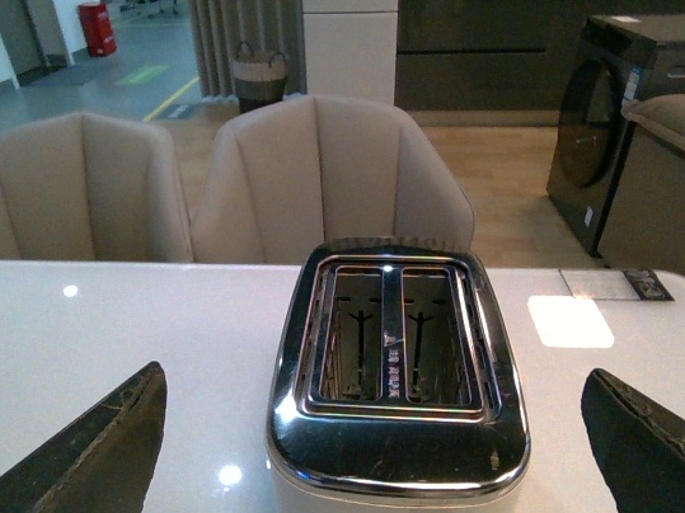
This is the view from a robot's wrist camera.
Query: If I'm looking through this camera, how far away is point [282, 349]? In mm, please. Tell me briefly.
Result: From the lens, point [282, 349] is about 337 mm away.
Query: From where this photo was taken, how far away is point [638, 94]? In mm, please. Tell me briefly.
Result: The distance between the lens and point [638, 94] is 1850 mm.
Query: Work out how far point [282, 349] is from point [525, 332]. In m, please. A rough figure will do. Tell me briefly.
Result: Between point [282, 349] and point [525, 332], the distance is 0.40 m.
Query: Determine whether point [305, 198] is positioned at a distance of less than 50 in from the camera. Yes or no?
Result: yes
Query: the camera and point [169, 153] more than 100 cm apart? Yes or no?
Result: no
